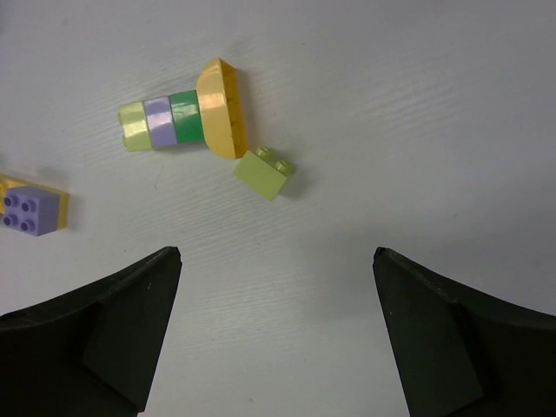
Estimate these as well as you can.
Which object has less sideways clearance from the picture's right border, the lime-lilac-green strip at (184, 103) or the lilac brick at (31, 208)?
The lime-lilac-green strip

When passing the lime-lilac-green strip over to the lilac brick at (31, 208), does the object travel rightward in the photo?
No

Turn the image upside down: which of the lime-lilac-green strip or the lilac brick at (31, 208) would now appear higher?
The lilac brick

